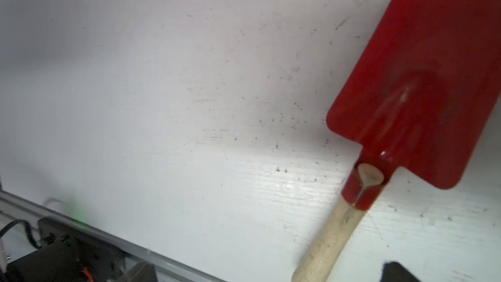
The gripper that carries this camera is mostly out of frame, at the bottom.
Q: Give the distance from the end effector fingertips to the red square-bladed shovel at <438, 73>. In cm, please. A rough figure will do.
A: 11 cm
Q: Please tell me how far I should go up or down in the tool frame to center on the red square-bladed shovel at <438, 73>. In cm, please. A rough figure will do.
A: 7 cm up
